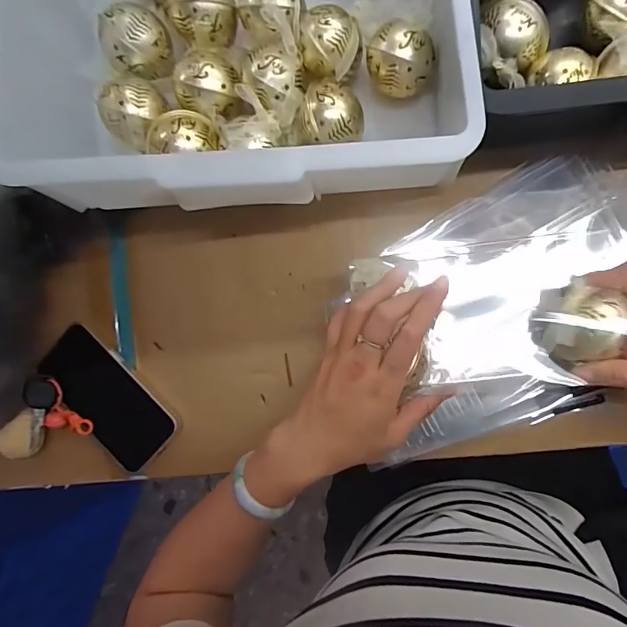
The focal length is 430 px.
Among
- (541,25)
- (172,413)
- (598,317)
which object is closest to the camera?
(598,317)

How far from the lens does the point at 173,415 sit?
1.392ft

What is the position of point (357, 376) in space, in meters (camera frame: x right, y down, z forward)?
(0.033, 0.046, 0.301)

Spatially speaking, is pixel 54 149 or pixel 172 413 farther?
pixel 172 413

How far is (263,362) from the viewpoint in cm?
41.3

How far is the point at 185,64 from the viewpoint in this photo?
37.5 centimetres

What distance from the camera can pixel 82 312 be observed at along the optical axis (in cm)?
46.2

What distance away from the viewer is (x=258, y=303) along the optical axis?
1.383ft

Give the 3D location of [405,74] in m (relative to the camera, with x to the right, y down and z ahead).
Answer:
(0.076, -0.188, 0.348)

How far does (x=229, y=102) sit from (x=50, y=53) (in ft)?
0.443

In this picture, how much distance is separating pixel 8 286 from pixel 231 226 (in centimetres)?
19.5

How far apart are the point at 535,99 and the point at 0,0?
1.235 feet

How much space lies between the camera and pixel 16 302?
16.97 inches

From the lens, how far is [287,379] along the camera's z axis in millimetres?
408

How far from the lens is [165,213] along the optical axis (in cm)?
44.3

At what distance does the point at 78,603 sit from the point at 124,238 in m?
1.100

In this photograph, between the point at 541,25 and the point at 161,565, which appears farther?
the point at 161,565

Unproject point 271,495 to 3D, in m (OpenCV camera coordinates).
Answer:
(-0.029, 0.139, 0.324)

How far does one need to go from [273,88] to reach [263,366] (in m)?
0.235

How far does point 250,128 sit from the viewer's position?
35.4cm

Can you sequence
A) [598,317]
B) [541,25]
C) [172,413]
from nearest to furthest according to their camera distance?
[598,317] → [541,25] → [172,413]

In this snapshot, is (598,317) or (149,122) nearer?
(598,317)

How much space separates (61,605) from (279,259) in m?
1.135
